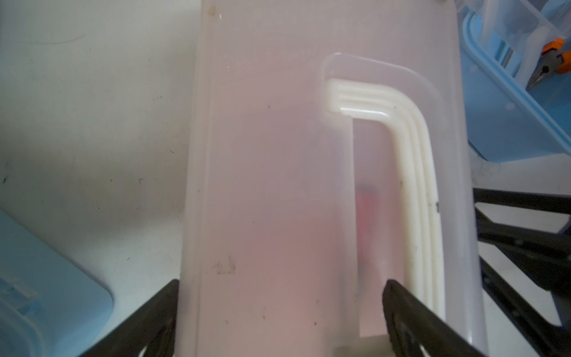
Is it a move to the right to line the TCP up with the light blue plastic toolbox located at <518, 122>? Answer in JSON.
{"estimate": true}
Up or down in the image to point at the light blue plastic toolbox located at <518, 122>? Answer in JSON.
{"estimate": "up"}
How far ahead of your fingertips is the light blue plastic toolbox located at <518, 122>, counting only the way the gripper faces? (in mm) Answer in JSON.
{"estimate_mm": 127}
